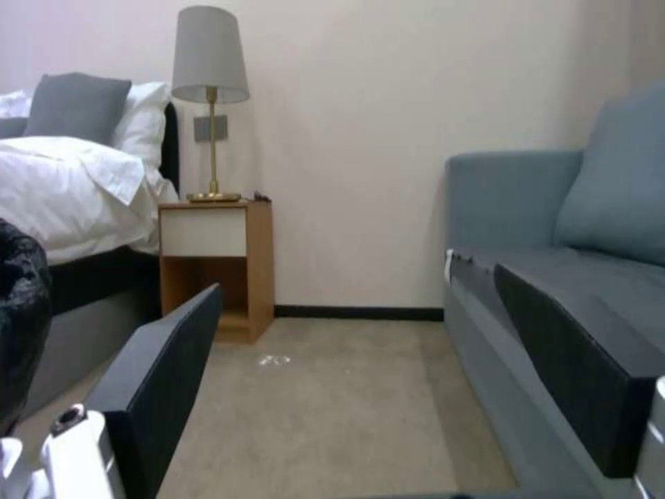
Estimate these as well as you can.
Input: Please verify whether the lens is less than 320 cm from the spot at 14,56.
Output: yes
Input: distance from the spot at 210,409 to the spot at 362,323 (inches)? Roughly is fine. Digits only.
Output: 32
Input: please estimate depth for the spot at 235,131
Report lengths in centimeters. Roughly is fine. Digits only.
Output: 168
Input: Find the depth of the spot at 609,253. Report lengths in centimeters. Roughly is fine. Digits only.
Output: 102
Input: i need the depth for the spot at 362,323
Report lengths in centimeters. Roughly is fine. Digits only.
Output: 161
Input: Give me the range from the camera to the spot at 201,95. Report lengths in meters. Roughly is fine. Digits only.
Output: 1.45
